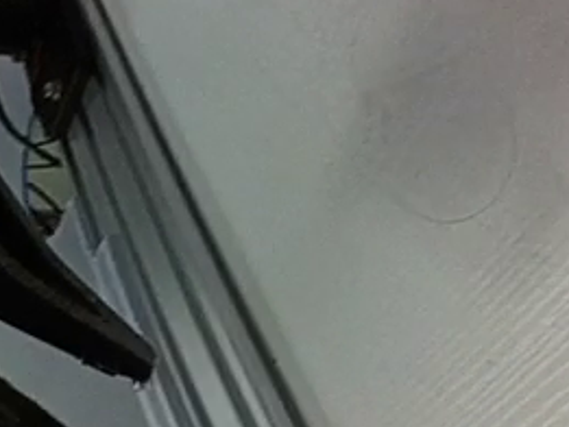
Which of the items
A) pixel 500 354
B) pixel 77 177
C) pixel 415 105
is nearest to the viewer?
pixel 500 354

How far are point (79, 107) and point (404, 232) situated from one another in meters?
0.247

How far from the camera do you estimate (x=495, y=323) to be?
0.216 m

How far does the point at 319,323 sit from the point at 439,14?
0.118m

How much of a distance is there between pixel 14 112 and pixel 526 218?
15.04 inches

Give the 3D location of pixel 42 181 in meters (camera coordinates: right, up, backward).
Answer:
(-0.149, 0.020, -0.446)

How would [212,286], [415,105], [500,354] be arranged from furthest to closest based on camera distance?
[212,286]
[415,105]
[500,354]

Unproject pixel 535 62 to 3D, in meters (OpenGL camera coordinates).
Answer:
(0.073, 0.044, -0.207)

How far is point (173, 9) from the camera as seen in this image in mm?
351

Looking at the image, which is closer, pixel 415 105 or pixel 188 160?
pixel 415 105

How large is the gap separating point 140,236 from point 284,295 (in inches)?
4.14

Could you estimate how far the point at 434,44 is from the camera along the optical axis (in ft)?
0.771

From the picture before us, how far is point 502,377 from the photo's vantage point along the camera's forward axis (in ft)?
0.704

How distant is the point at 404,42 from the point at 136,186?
174mm

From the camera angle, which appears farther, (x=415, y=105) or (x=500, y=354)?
(x=415, y=105)

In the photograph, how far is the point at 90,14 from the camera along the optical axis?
1.360ft

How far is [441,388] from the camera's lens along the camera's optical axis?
23.1 cm

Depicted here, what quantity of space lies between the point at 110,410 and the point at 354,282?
0.177m

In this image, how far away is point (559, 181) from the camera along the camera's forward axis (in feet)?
0.662

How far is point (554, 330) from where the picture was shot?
202 mm

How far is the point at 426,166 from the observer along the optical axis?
0.238 metres

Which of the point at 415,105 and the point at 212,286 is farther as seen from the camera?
the point at 212,286

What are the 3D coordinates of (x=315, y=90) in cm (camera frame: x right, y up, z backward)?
(1.1, 4.6, -27.7)
